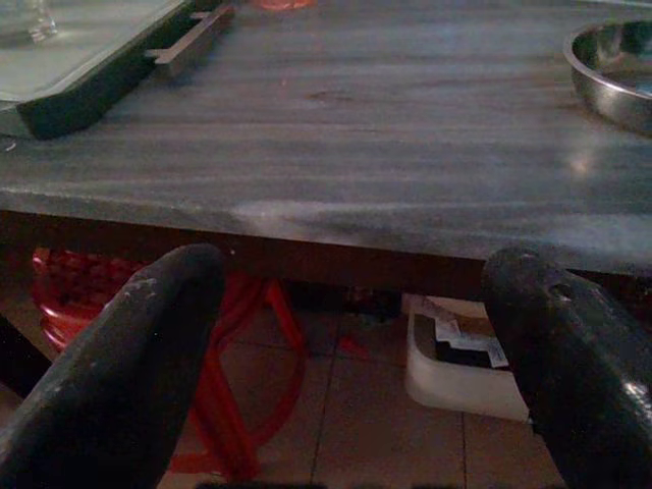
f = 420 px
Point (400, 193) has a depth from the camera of 18.3 cm.
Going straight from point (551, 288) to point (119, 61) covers 27.8 cm.
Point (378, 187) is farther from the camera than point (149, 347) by 12.3 cm.
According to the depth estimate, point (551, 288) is 7.8 cm from the camera.
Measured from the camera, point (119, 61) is 25.7 cm away.
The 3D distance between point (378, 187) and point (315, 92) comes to 10.2 cm.
